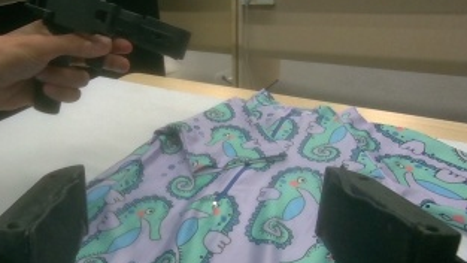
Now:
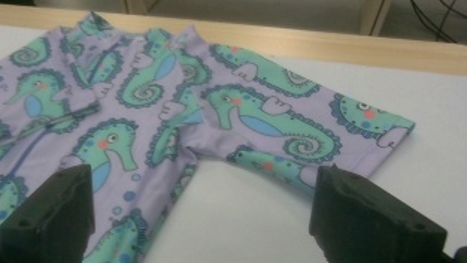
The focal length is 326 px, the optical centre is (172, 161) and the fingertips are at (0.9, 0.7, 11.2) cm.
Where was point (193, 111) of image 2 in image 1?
[372, 169]
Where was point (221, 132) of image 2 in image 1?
[405, 187]
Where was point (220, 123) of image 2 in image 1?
[398, 181]
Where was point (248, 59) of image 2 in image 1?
[414, 137]
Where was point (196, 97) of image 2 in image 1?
[372, 160]
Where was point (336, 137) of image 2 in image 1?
out of view
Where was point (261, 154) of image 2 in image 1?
[450, 208]
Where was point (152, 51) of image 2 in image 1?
[323, 122]
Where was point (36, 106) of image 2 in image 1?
[231, 150]
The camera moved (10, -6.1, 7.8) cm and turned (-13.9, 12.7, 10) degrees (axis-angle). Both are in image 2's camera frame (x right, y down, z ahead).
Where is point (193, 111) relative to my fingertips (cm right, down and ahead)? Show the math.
In image 1: (372, 169)
Lens distortion: small
Corrected for the turn = (372, 169) rotated by (13.9, -12.7, -10) degrees = (280, 65)
Shift in x = 280 − 193 = 87 px
Pixels from centre = 280 − 172 = 108 px
Depth = (focal length × move right − pixels from centre × move ahead) ÷ shift = (326 × 10 − 108 × 7.8) ÷ 87 = (3260 − 842.4) ÷ 87 = 2417.6 ÷ 87 = 27.8 cm
Right of the camera = (x − centre x) × depth ÷ focal length = (193 − 172) × 27.8 ÷ 326 = 1.8 cm
Down from the camera = (y − centre y) × depth ÷ focal length = (111 − 161) × 27.8 ÷ 326 = -4.3 cm
Offset = (right, down, depth) − fingertips = (1.8, -4.3, 27.8) − (0.9, 0.7, 11.2) = (0.9, -5.0, 16.6) cm
Between the fingers? no
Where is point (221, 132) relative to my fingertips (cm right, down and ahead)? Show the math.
In image 1: (405, 187)
Lens distortion: small
Corrected for the turn = (405, 187) rotated by (13.9, -12.7, -10) degrees = (308, 78)
Shift in x = 308 − 221 = 87 px
Pixels from centre = 308 − 172 = 136 px
Depth = (focal length × move right − pixels from centre × move ahead) ÷ shift = (326 × 10 − 136 × 7.8) ÷ 87 = (3260 − 1060.8) ÷ 87 = 2199.2 ÷ 87 = 25.3 cm
Right of the camera = (x − centre x) × depth ÷ focal length = (221 − 172) × 25.3 ÷ 326 = 3.8 cm
Down from the camera = (y − centre y) × depth ÷ focal length = (132 − 161) × 25.3 ÷ 326 = -2.3 cm
Offset = (right, down, depth) − fingertips = (3.8, -2.3, 25.3) − (0.9, 0.7, 11.2) = (2.9, -3.0, 14.1) cm
Between the fingers? no
